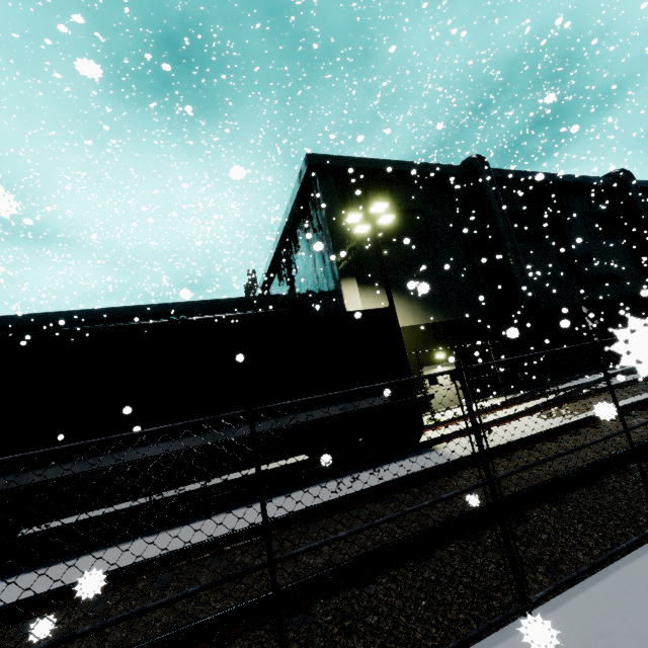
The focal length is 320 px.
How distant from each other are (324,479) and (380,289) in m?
13.2

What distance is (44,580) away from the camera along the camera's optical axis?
5.21m

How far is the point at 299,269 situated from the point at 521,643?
82.0 feet

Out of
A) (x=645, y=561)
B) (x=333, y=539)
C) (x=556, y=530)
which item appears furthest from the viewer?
(x=556, y=530)

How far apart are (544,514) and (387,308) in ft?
20.2

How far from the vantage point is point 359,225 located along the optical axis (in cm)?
1592

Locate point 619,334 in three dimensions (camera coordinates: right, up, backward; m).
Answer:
(0.72, -0.03, -0.80)

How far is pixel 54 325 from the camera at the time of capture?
2170 cm

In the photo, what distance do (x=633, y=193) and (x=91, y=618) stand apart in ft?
135

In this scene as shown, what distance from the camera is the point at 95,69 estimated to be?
223 cm

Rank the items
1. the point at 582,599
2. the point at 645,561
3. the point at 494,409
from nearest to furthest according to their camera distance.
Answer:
the point at 582,599 < the point at 645,561 < the point at 494,409

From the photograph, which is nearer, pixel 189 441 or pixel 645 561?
pixel 645 561

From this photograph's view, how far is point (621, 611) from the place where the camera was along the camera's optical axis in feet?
8.55

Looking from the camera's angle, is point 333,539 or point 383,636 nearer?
point 333,539

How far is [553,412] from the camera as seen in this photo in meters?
10.5

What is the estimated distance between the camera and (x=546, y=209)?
86.0 ft

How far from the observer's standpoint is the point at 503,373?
67.0 feet

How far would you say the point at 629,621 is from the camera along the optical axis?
2498 millimetres

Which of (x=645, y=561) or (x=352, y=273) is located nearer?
(x=645, y=561)

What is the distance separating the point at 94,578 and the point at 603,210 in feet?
130

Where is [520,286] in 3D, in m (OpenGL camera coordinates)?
(12.46, 2.40, -20.50)

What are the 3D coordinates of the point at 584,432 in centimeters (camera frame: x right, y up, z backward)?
(595, -248, -739)

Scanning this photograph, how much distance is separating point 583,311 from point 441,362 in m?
14.1
